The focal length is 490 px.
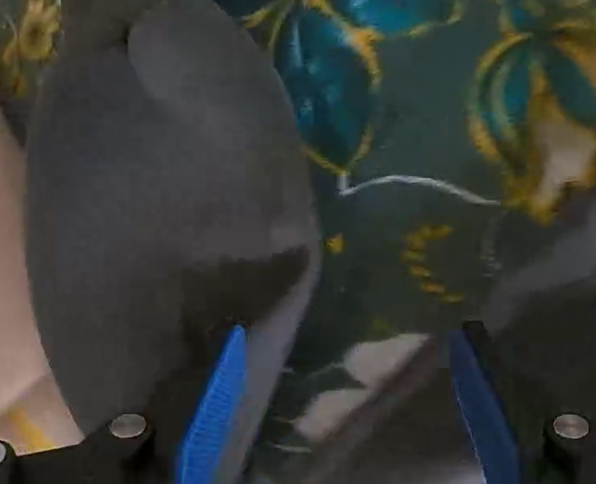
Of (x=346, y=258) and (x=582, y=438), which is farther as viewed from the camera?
(x=346, y=258)

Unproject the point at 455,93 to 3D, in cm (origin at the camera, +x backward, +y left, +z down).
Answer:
(-16.4, -5.6, -5.2)

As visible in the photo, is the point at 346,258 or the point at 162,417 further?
the point at 346,258

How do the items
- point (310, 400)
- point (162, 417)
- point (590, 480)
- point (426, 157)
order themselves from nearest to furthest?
point (590, 480), point (162, 417), point (426, 157), point (310, 400)

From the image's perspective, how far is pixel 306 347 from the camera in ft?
0.70

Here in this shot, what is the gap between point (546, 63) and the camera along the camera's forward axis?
5.78 inches

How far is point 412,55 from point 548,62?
5.0 centimetres

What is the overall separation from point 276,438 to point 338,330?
72mm

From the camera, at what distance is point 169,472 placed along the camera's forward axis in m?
0.07

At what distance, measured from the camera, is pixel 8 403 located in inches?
10.29

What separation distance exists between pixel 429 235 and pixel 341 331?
56mm

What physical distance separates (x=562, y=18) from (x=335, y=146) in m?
0.10

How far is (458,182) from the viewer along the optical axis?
17.1 cm

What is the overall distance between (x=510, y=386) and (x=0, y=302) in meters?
0.27

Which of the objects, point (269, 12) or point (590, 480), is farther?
point (269, 12)

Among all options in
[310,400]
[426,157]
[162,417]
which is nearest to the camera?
[162,417]

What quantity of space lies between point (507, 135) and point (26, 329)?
0.27 m

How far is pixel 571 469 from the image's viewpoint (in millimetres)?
62

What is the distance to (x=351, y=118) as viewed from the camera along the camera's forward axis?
0.601ft

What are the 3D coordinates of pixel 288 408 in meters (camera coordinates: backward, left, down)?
(-0.225, 0.006, 0.078)

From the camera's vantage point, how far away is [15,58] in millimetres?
269

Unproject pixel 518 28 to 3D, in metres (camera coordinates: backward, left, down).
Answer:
(-0.148, -0.076, -0.073)

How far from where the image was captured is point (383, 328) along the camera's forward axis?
196 millimetres
